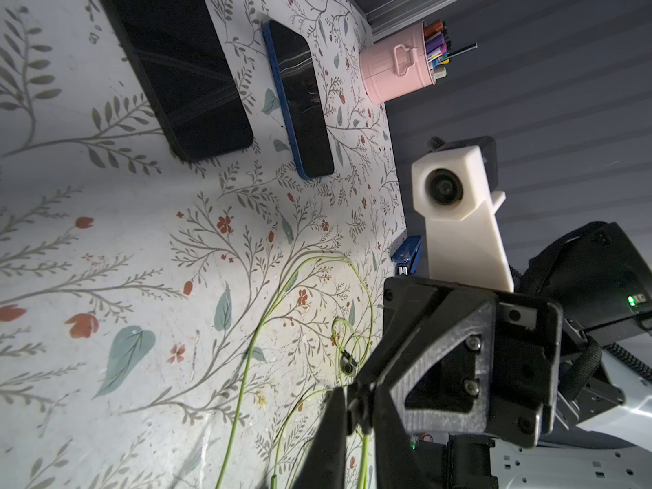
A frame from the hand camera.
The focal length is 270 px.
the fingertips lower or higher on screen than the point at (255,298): Lower.
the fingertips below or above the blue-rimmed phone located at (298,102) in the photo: Below.
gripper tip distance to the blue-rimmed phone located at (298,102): 286 millimeters.
